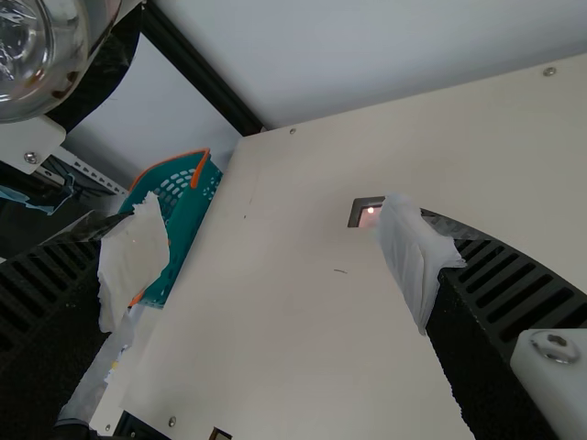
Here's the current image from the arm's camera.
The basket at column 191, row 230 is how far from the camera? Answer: 75.9 cm.
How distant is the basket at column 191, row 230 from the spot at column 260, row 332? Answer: 31.5 cm.
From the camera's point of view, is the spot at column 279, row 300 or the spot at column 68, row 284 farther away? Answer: The spot at column 279, row 300.
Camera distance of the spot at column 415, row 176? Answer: 50.9 cm.
